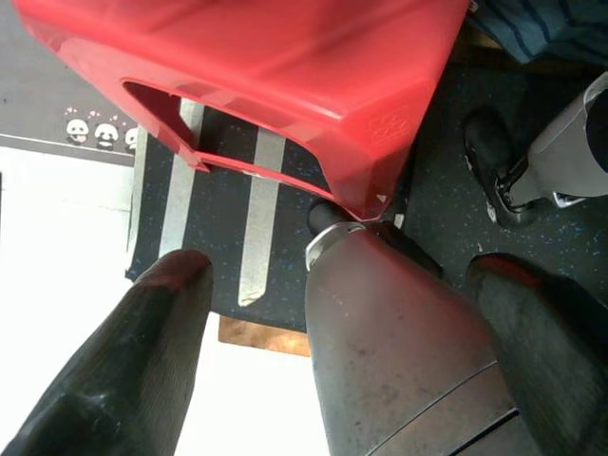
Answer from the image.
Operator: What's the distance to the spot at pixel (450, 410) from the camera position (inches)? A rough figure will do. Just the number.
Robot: 4
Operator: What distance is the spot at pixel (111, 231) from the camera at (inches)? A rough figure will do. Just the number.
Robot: 27
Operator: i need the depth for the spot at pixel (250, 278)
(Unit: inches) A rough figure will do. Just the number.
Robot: 25
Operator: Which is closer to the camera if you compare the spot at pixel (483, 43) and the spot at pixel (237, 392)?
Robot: spot at pixel (483, 43)
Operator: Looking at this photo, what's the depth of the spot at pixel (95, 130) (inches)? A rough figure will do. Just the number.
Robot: 27
